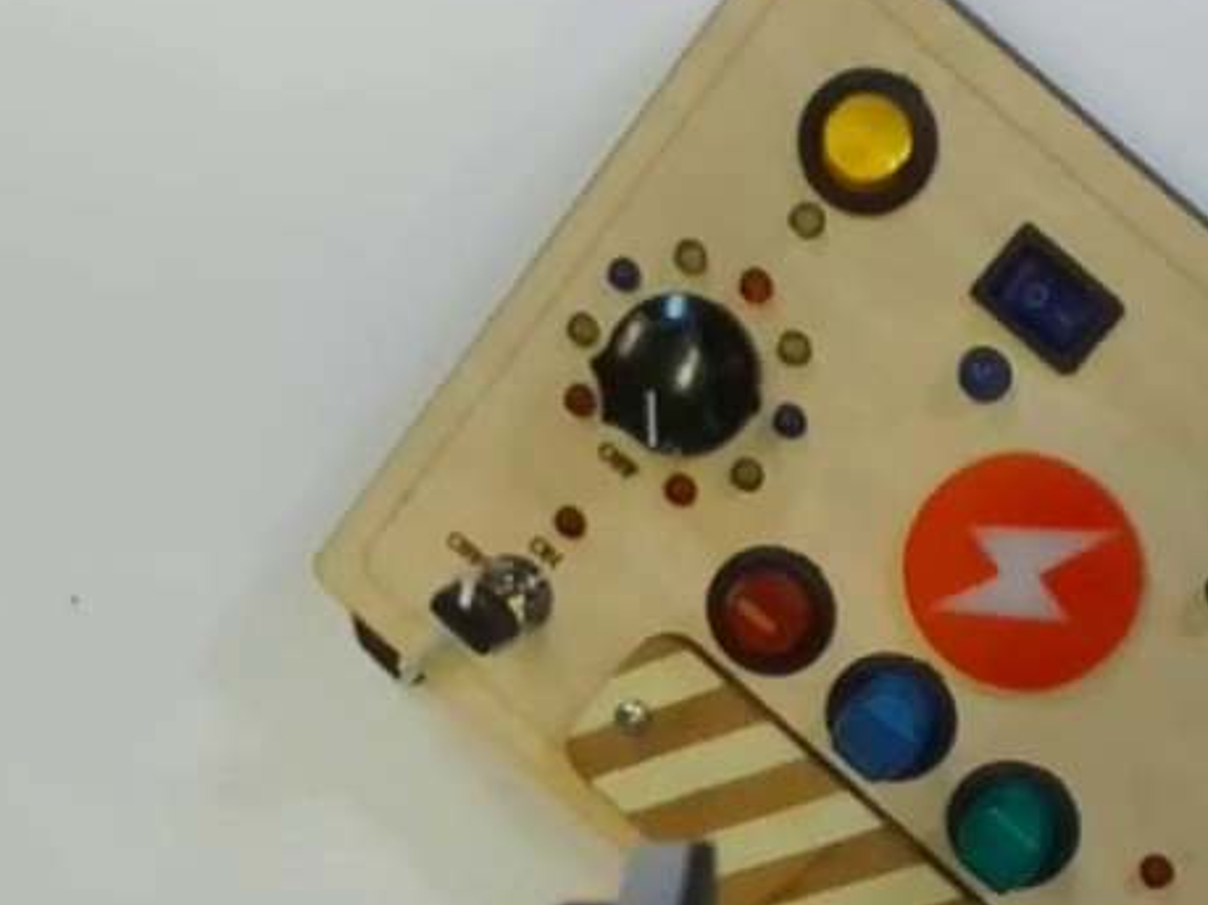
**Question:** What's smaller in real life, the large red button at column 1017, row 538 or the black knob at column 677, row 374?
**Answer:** black knob

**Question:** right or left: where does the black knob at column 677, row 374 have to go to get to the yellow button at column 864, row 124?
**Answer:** right

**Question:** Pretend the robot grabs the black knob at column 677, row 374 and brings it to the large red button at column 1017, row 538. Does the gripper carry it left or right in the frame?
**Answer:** right

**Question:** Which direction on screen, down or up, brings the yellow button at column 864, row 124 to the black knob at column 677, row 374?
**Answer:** down

